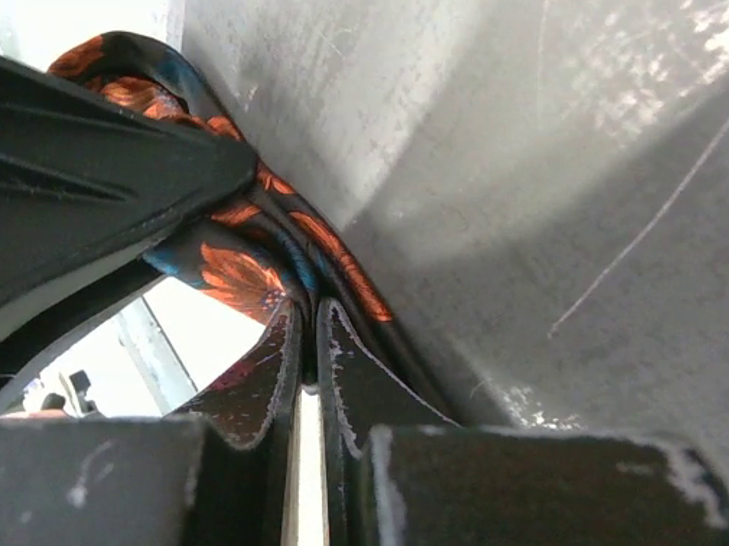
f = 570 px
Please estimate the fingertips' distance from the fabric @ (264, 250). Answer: Roughly 0.021 m
